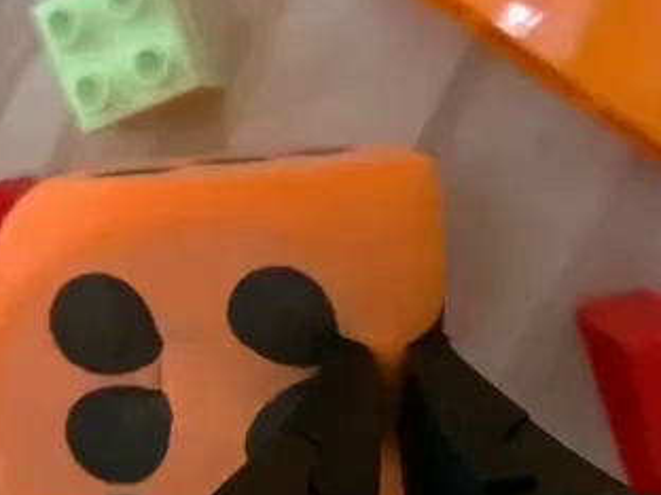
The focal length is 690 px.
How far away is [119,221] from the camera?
0.097 meters

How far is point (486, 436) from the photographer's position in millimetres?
72

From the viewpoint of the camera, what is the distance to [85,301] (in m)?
0.099

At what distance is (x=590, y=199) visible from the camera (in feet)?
0.538

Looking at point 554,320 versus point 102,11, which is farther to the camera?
point 554,320

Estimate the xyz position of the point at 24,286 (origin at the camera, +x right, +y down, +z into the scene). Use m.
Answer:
(-0.045, 0.006, 0.100)

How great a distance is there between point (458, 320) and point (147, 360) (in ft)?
0.314

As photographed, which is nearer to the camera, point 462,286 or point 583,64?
point 583,64

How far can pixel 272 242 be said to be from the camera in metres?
0.096

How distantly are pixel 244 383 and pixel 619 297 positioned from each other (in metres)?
0.105

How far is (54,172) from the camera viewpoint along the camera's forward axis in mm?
183

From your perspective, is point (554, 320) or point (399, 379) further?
point (554, 320)

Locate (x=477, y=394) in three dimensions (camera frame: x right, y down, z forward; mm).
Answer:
(18, 18, 83)

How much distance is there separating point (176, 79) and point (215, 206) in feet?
0.223

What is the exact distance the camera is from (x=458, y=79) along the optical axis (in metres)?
0.162

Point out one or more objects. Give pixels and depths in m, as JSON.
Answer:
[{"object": "light green block", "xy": [119, 45], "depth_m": 0.153}]

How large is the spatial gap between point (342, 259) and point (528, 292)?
8.9cm

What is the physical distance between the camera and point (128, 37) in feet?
0.500
